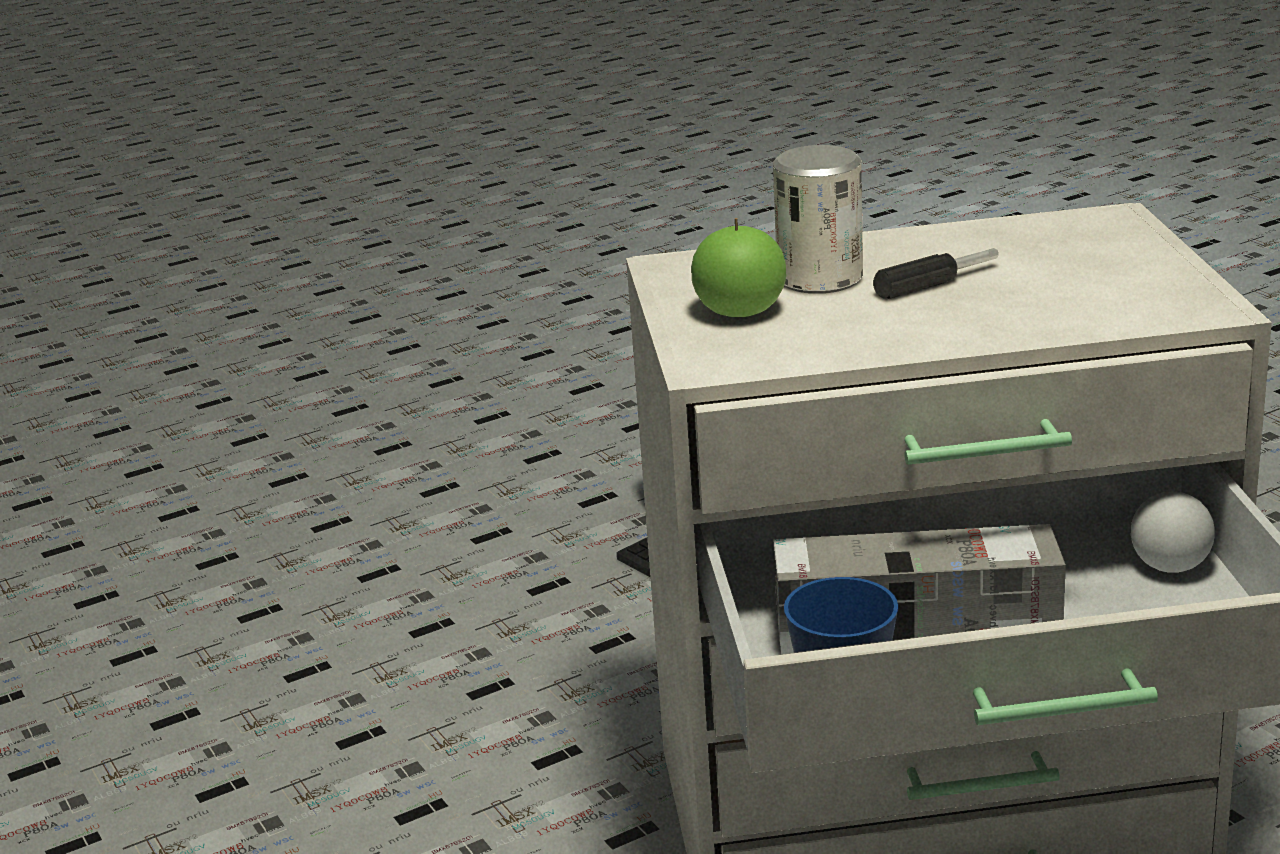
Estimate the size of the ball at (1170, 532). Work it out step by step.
Physical span ≈ 6.5 cm
Opposite edges: (1131, 532), (1214, 532)
Apparent span = 1214 - 1131 = 83 px
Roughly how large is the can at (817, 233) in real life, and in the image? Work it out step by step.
Physical span ≈ 12.5 cm
Opposite edges: (816, 145), (819, 293)
Apparent span = sqrt((819 - 816)^2 + (293 - 145)^2) = 148 px
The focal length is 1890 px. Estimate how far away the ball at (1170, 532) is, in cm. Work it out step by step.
Distance from the camera = focal length * physical span / apparent span = 1890 * 6.5 / 83 = 148.0 cm
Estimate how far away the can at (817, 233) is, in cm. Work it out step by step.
Distance from the camera = focal length * physical span / apparent span = 1890 * 12.5 / 148 = 159.6 cm
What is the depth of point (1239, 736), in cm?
190.6
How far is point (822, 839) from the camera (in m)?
1.643
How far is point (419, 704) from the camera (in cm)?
205.7
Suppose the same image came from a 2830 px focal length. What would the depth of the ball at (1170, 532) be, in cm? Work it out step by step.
Distance from the camera = focal length * physical span / apparent span = 2830 * 6.5 / 83 = 221.6 cm
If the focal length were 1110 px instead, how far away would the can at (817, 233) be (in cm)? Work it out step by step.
Distance from the camera = focal length * physical span / apparent span = 1110 * 12.5 / 148 = 93.8 cm
